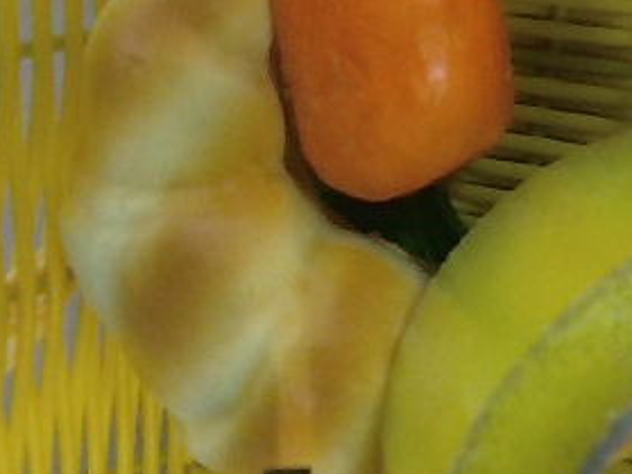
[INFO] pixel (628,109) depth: 7.2 in
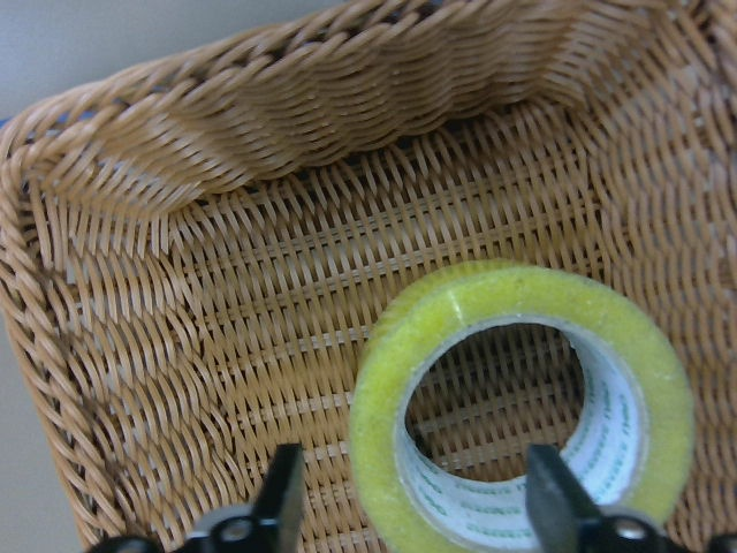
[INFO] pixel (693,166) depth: 8.5 in
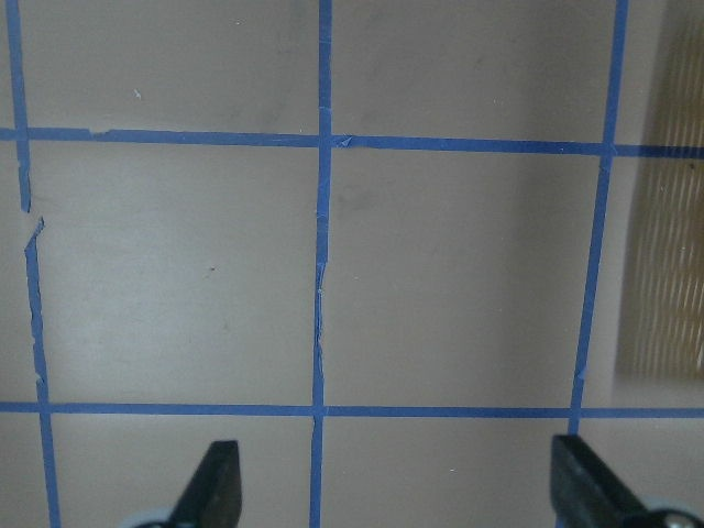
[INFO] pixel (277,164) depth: 16.6 in
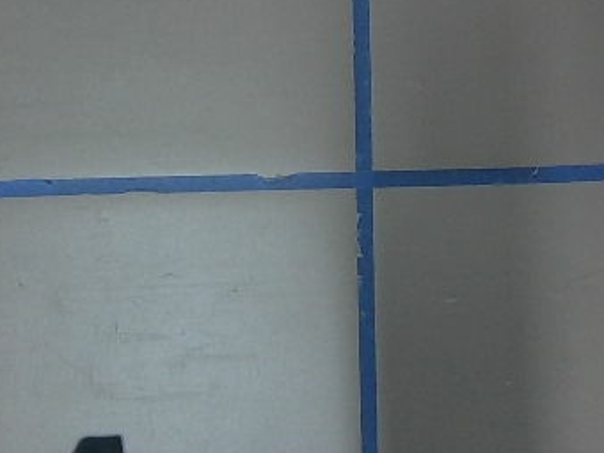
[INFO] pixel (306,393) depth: 19.9 in
